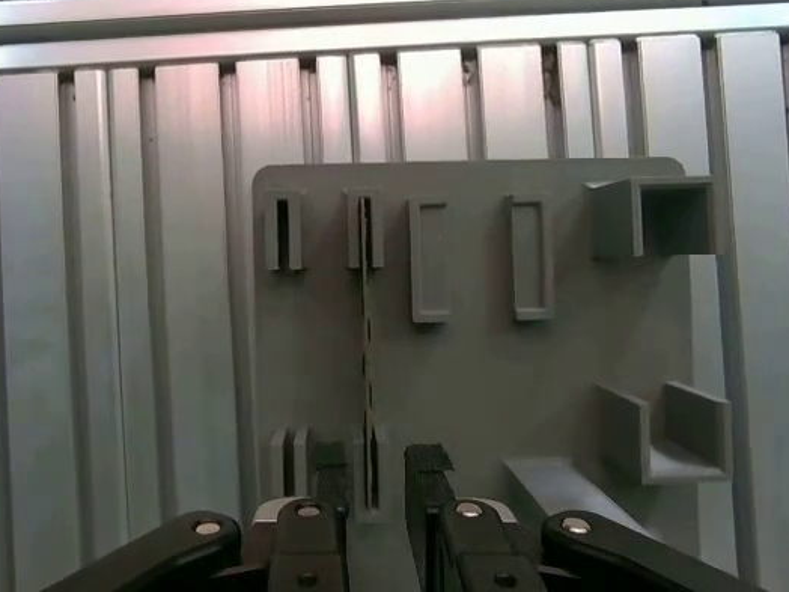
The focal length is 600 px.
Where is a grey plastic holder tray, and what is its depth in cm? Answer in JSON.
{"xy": [529, 279], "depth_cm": 27.3}
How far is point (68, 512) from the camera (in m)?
0.285
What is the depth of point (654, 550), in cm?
9.5
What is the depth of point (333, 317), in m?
0.281
